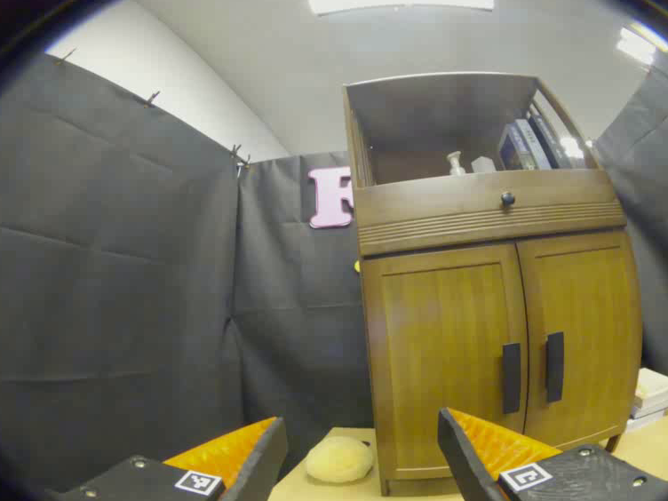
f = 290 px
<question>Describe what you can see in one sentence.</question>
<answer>A wooden cabinet with two doors, a drawer and a few books on its open top shelf stands in front of dark cloth hangings, with a pink letter on the cloth, a fuzzy yellow object below, and orange-padded gripper fingers in the foreground.</answer>
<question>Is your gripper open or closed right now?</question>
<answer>It's open.</answer>
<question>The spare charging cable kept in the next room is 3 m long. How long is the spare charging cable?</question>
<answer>3 m</answer>
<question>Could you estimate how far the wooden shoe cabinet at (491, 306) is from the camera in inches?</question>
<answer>Roughly 15.8 in from the viewpoint.</answer>
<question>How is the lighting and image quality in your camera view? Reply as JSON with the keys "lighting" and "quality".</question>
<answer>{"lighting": "bright, from overhead lights", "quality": "slightly soft, with wide-angle distortion and dark corners"}</answer>
